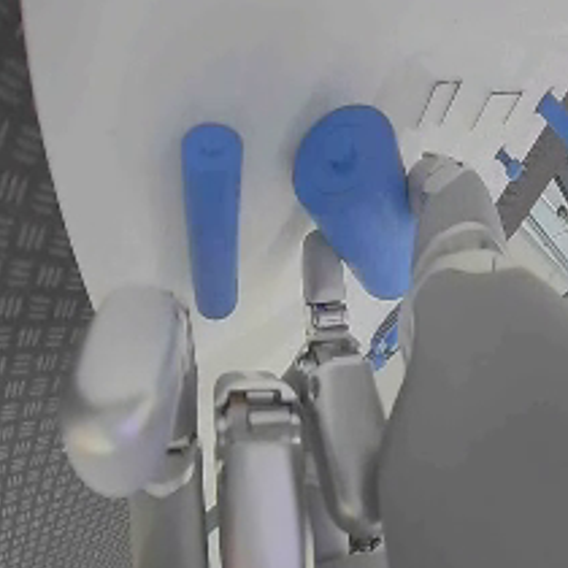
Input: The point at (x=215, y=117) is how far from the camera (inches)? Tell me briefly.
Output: In camera coordinates, the point at (x=215, y=117) has a depth of 3.5 in.
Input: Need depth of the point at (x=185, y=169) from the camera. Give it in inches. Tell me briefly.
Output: From the lens, the point at (x=185, y=169) is about 3.3 in away.
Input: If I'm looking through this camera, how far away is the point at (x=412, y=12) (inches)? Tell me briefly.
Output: Looking through the camera, the point at (x=412, y=12) is about 4.0 in away.
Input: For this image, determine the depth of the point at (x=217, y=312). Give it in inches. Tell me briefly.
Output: The point at (x=217, y=312) appears at a camera distance of 4.6 in.
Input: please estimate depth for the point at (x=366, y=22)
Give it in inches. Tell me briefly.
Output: The point at (x=366, y=22) has a depth from the camera of 3.8 in.
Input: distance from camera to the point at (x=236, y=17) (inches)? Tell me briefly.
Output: From the lens, the point at (x=236, y=17) is about 3.0 in away.
